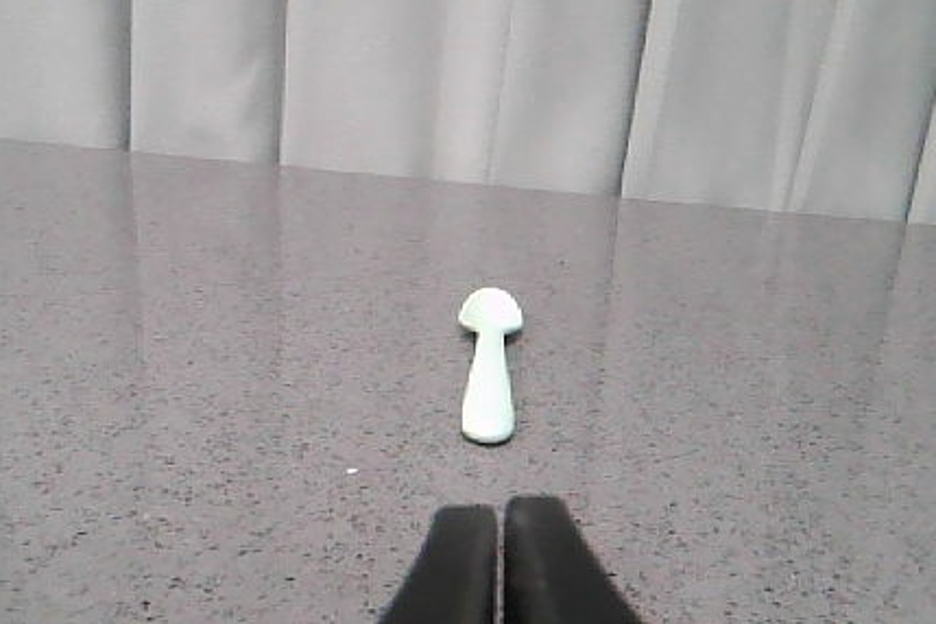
How far does the TCP still need to travel forward to reach the level of the small mint-white plastic spoon at pixel <489, 313> in meters? Around 0.40 meters
